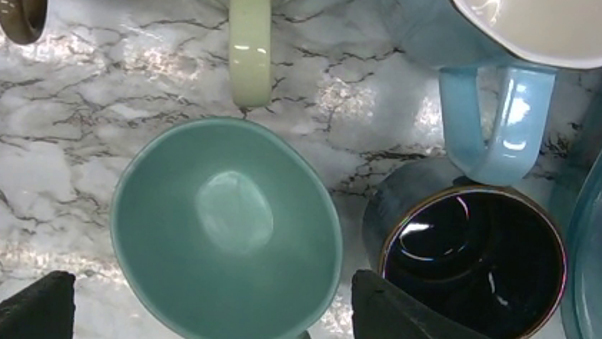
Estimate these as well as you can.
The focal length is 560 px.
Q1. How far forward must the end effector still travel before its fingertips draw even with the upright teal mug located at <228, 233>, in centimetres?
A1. The upright teal mug located at <228, 233> is 9.0 cm ahead.

